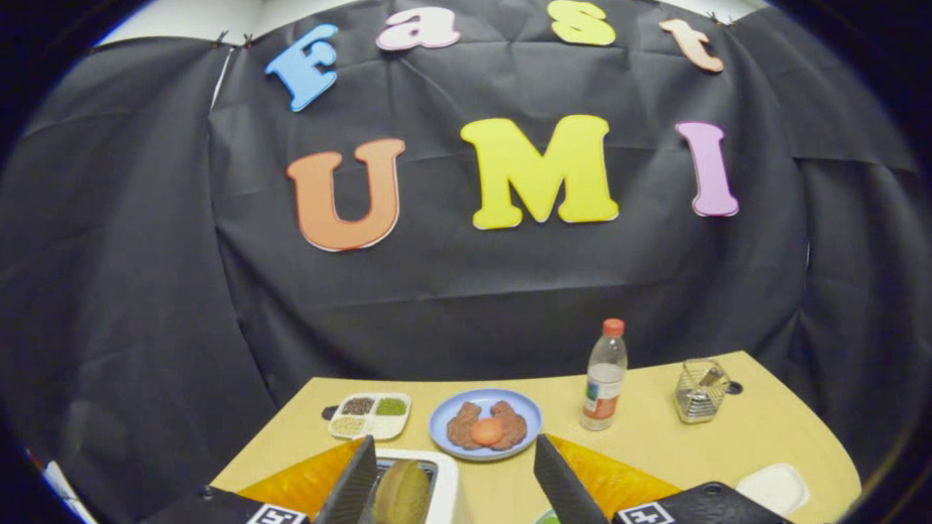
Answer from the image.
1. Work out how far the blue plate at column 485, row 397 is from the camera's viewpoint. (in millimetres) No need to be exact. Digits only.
639
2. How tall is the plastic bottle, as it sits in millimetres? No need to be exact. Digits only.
226
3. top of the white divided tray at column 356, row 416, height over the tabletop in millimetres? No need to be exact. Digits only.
27
